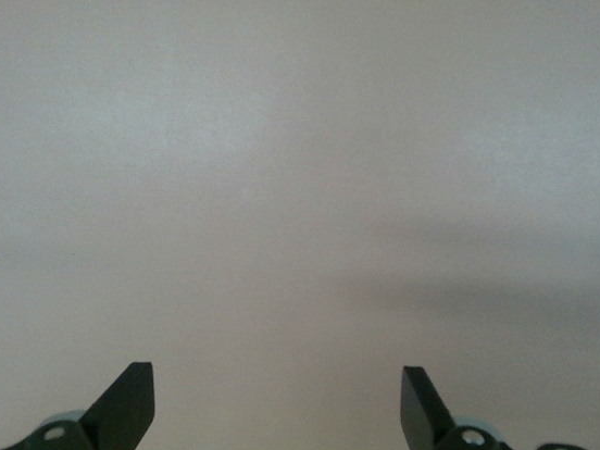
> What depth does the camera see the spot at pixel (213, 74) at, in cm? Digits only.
56.8
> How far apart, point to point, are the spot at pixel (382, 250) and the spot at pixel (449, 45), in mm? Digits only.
286
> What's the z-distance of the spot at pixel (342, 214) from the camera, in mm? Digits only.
582
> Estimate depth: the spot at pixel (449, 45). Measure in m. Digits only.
0.552
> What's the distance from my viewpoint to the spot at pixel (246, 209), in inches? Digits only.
23.1
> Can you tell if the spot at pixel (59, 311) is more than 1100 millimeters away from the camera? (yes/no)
No
